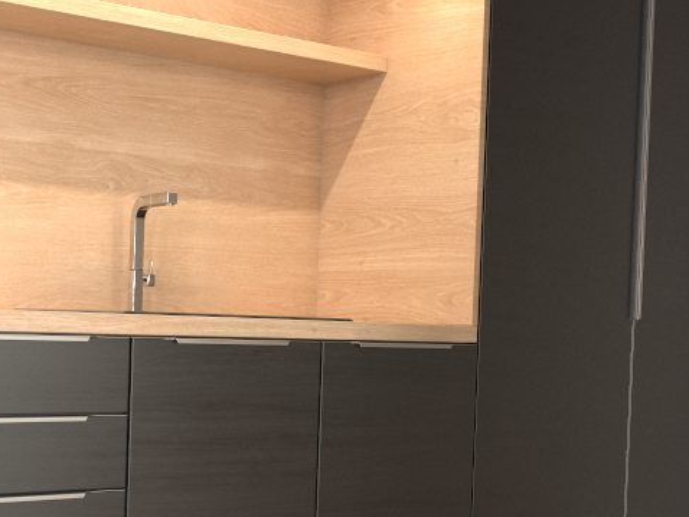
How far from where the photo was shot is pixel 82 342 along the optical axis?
2.47 metres

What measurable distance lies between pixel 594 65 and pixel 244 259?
3.42 feet

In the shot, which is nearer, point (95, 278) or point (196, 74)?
point (95, 278)

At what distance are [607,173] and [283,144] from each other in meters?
0.87

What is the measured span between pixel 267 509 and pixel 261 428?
179mm

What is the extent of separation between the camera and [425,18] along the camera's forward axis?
338 centimetres

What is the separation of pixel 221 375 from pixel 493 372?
2.73 feet

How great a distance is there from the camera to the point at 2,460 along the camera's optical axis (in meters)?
2.34

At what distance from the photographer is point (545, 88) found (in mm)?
3366

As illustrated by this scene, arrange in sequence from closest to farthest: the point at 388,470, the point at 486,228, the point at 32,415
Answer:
the point at 32,415 → the point at 388,470 → the point at 486,228

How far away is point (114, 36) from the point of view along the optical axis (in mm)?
3068

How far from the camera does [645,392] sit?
3.63m

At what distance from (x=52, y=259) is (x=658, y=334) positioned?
1691 millimetres

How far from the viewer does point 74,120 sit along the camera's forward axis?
313 cm

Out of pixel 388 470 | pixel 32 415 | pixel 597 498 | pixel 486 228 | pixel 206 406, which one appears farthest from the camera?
pixel 597 498

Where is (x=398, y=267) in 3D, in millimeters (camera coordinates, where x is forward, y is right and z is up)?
(3392, 139, -24)

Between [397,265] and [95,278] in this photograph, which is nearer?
[95,278]

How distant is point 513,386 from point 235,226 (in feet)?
2.77

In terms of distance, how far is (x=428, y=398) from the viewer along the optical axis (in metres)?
3.08

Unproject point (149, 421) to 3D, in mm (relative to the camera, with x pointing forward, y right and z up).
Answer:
(2564, -396, -330)

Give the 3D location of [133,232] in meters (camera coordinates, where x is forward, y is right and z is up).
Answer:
(3.13, -0.52, 0.07)

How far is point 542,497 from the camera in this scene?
11.0ft

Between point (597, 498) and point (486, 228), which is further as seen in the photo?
point (597, 498)
